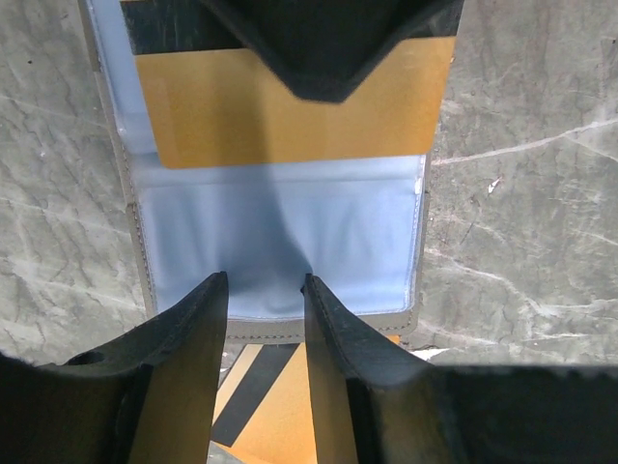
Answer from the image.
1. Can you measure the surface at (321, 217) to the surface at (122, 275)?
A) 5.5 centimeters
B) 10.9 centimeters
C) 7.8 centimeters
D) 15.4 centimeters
C)
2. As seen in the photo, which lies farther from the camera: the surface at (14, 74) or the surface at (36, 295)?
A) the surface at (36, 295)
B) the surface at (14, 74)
A)
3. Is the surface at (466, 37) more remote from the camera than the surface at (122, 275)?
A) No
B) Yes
A)
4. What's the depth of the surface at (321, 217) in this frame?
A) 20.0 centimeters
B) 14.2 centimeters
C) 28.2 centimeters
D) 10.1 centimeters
B)
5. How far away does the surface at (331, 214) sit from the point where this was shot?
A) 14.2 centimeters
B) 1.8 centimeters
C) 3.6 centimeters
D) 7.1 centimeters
A)
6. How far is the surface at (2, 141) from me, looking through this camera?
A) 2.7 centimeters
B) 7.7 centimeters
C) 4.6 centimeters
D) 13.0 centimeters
D)
